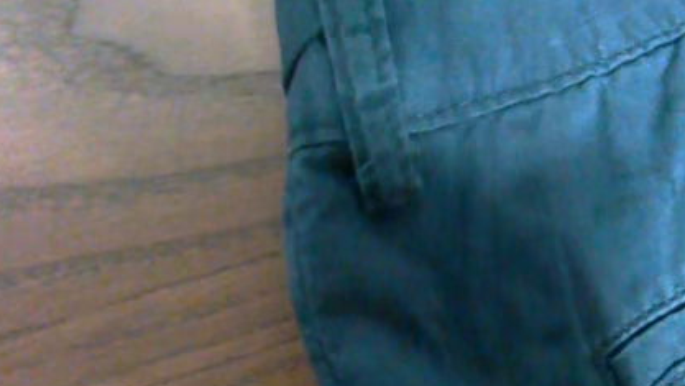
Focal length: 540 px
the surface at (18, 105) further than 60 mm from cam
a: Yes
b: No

a

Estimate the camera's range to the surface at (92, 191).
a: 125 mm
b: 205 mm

a

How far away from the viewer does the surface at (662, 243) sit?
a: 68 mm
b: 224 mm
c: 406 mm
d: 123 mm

d

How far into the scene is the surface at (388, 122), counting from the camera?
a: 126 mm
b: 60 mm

a

